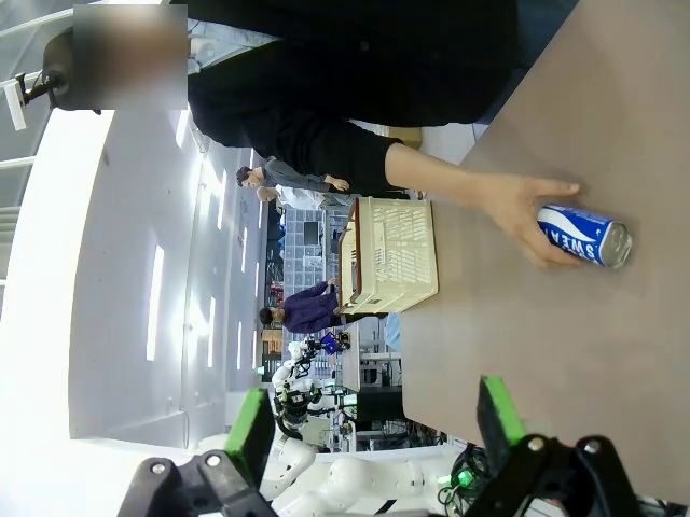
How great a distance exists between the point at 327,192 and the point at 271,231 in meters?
2.502

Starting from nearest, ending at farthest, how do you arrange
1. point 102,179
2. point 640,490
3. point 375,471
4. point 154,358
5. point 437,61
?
point 640,490
point 437,61
point 375,471
point 102,179
point 154,358

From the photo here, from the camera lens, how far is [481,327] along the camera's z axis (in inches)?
27.09

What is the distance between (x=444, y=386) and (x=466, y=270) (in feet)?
0.926

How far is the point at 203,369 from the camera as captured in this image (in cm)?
440.6

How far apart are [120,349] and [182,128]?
2.631m

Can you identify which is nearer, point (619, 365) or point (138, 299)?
point (619, 365)

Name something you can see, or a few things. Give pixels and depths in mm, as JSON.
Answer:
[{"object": "can", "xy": [582, 238], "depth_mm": 359}]

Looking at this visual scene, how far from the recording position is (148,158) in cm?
309.1

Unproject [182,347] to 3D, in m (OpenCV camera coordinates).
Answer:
(-1.773, 0.842, 3.815)

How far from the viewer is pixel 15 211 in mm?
2173

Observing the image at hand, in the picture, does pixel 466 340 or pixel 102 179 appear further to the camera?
pixel 102 179

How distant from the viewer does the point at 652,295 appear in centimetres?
29.2

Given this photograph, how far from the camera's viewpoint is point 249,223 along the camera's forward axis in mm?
5852

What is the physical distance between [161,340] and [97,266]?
1.240 metres

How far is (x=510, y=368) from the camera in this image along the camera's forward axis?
57.0 centimetres

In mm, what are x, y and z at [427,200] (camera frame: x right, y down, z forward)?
(201, -175, 995)

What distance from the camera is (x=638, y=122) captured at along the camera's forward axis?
298 mm
